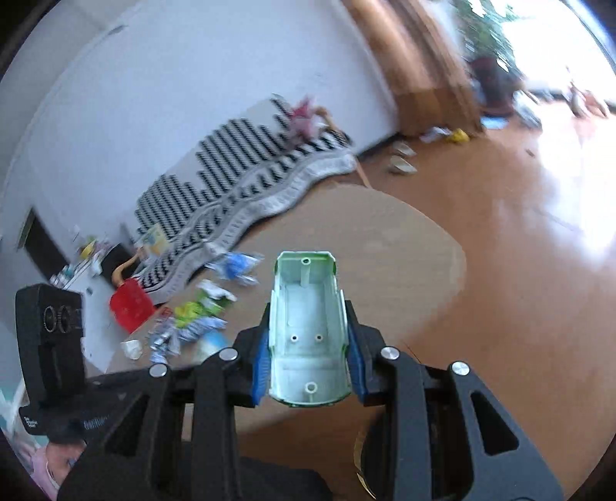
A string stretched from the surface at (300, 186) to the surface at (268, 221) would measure 24 cm.
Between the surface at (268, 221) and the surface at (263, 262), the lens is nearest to the surface at (263, 262).
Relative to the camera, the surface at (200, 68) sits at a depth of 128 cm.
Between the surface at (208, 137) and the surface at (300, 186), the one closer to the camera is the surface at (300, 186).
